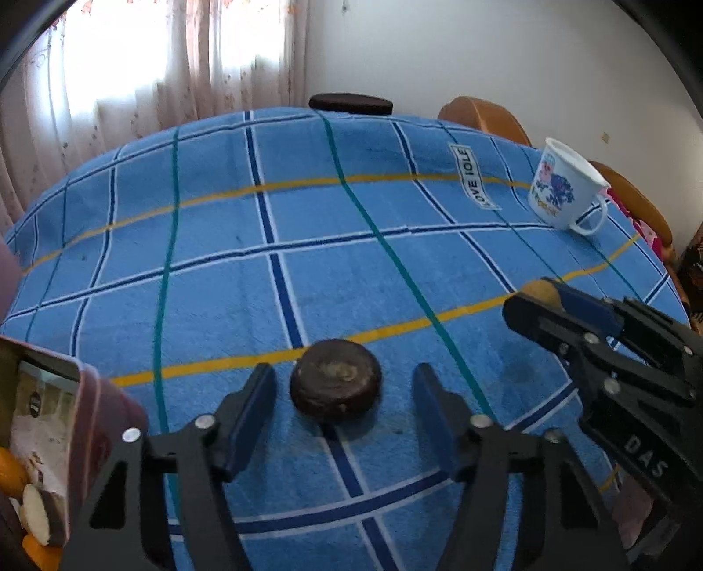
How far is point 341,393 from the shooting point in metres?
0.099

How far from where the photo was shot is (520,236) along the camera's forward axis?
0.738 ft

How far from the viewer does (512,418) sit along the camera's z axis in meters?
0.113

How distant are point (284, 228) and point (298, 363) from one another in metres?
0.116

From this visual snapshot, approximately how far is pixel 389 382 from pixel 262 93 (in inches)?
78.34

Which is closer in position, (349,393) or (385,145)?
(349,393)

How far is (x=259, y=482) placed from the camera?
0.090 metres

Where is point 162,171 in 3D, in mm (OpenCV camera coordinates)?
(-175, -125, 194)

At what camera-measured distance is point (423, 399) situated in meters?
0.099

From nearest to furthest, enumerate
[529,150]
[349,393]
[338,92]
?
[349,393], [529,150], [338,92]

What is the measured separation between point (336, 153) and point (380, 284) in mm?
151

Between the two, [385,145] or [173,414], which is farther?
[385,145]

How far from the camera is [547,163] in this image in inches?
8.82

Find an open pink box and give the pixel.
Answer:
(94, 421)

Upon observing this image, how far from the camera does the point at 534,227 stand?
243mm

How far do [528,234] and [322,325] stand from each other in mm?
239

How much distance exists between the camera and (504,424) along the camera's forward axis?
0.364 ft

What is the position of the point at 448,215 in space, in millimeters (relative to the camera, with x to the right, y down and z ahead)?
(96, -78, 224)
